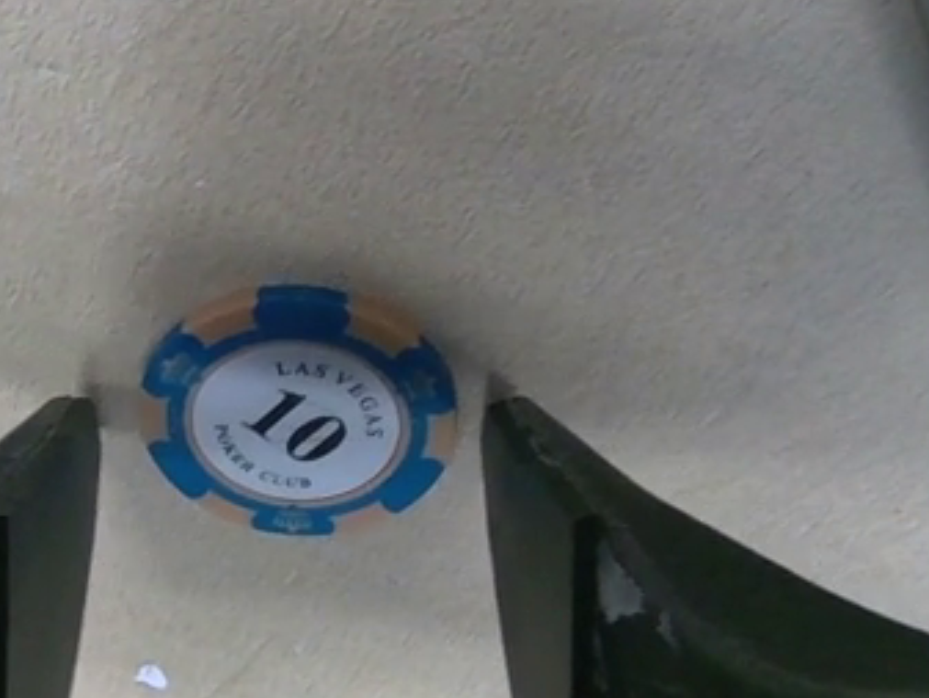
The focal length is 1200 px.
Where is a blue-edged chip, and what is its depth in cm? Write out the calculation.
Position in the image: (301, 401)
Edges: (144, 411), (456, 411)
Apparent size = 456 - 144 = 312 px
Physical size ~ 3.9 cm
Distance = focal length * physical size / apparent size = 1200 * 3.9 / 312 = 15.0 cm
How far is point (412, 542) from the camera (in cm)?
16.5
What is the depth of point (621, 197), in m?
0.131
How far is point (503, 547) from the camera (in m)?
0.132
